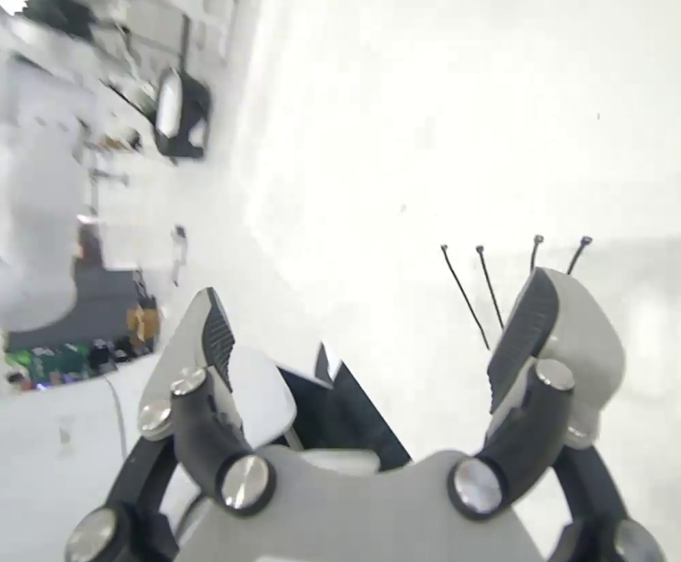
(1) From where this photo was taken, how far away is the spot at pixel x=261, y=430? Roughly is fine. Tell me briefly.
Solution: 40cm.
(2) Which is at a greater distance from the camera, the spot at pixel x=406, y=485 or the spot at pixel x=388, y=166? Tell me briefly.
Solution: The more distant is the spot at pixel x=388, y=166.
(3) Now determine: the spot at pixel x=562, y=426 or the spot at pixel x=676, y=510, which is farther from the camera? Tell me briefly.
Solution: My answer is the spot at pixel x=676, y=510.
(4) Is the spot at pixel x=356, y=204 less than 50cm out from the lens? True or false?
Solution: True.
(5) Less than 8cm from the camera: is that where the spot at pixel x=677, y=359 is? True or false?
Solution: False.
(6) I'm wondering how far the spot at pixel x=677, y=359 is from the spot at pixel x=562, y=426. Roughly is fine. Tell me briefly.
Solution: About 17cm apart.
(7) Determine the distance from the spot at pixel x=261, y=430 to the spot at pixel x=406, y=485. Roughly is fine. Tell me briefly.
Solution: roughly 39cm
(8) The spot at pixel x=356, y=204 from the spot at pixel x=676, y=510, distance? Roughly is fine. Tell me briefly.
Solution: About 34cm, straight-line.
